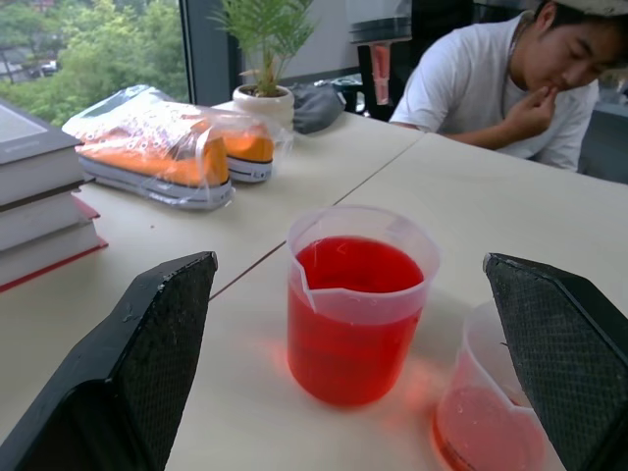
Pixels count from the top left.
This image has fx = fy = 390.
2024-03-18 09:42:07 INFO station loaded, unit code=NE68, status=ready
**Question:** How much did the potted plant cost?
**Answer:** The photo can't show what the plant cost, so I can't tell.

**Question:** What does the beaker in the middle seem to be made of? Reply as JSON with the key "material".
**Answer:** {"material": "plastic"}

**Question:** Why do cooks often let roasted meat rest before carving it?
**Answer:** Resting helps the meat hold on to its juices, so less runs out when it is cut.

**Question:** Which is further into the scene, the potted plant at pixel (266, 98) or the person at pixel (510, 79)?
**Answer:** the person

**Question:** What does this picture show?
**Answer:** Two dark gripper fingers reach over a pale table with plastic beakers of red liquid, while books, bagged orange items, a potted plant and a seated person are around it.

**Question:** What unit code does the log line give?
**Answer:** The unit code in the log line is NE68.

